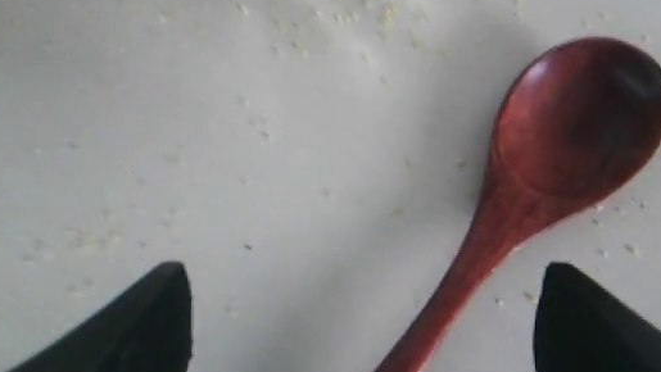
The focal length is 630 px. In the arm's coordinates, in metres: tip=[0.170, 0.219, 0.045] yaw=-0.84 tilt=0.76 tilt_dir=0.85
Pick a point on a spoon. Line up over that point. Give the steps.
Spoon: pixel (582, 121)
Where the gripper would land: (386, 339)
Gap right in the picture: about 0.059 m
Gap up in the picture: about 0.063 m
Picture right, in the arm's axes = (cos(yaw), sin(yaw)) = (cos(-0.84), sin(-0.84)) = (0.667, -0.745)
Picture up, in the arm's axes = (-sin(yaw), cos(yaw)) = (0.745, 0.667)
Move = gap right * picture right + gap up * picture up = 0.059 * (0.667, -0.745) + 0.063 * (0.745, 0.667) = (0.086, -0.002) m
Target = tip + move = (0.170, 0.219) + (0.086, -0.002) = (0.256, 0.217) m
Distance to move = sqrt(0.086^2 + (-0.002)^2) = 0.086 m
Lined up already (within 0.02 m)? 0.086 >= 0.02, so no
